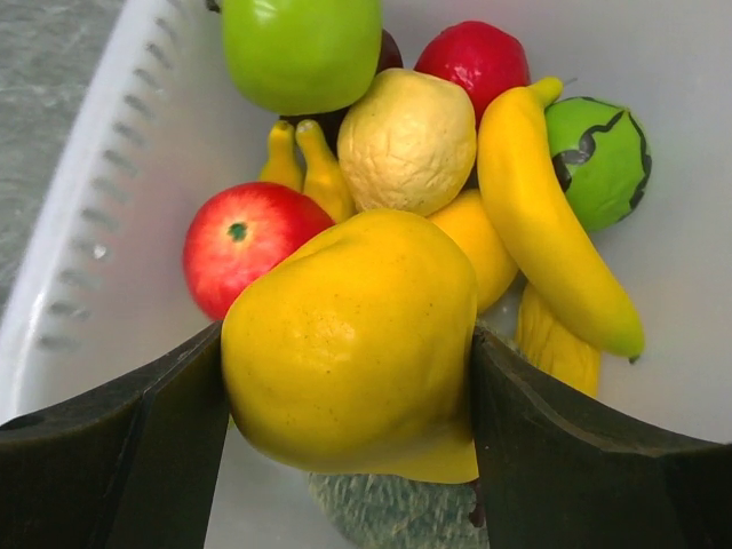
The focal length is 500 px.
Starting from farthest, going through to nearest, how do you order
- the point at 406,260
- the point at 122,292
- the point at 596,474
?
the point at 122,292, the point at 406,260, the point at 596,474

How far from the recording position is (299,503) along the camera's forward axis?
0.969 feet

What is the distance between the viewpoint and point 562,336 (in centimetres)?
26.8

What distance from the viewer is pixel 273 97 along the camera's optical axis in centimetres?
22.4

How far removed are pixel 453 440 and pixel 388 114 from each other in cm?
16.2

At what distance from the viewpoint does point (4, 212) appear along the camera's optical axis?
33.2 cm

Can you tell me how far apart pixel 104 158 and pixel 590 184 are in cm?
22.9

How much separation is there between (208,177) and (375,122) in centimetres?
8.8

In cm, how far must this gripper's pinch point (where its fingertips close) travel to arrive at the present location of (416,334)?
3.9

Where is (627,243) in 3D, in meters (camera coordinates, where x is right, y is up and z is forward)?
(0.153, 0.018, 0.287)

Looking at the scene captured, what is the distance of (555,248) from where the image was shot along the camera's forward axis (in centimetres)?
23.8

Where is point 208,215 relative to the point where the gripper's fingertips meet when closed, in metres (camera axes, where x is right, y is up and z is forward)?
(-0.067, 0.045, 0.075)

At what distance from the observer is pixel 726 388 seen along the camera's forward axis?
201 mm

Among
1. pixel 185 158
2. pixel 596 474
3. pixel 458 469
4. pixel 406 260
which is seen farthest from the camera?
pixel 185 158

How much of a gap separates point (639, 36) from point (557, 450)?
0.868ft

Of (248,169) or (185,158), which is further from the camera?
(248,169)

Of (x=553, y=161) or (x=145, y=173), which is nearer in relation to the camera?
(x=145, y=173)

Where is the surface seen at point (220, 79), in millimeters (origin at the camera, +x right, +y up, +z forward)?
(-72, 96, 243)

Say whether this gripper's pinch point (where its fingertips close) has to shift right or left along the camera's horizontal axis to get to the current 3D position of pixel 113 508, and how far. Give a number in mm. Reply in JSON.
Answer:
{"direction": "left", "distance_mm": 35}

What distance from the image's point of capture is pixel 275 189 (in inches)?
9.14

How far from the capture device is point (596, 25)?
0.874 ft

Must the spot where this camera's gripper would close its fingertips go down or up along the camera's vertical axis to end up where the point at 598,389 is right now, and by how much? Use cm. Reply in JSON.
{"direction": "down", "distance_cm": 4.6}

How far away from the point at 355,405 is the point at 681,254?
215 millimetres

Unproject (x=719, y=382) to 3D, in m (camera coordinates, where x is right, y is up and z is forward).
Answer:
(0.149, -0.045, 0.205)

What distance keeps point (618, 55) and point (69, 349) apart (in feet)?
0.99

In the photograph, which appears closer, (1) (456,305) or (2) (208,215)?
(1) (456,305)

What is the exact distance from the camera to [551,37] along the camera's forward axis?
0.927ft
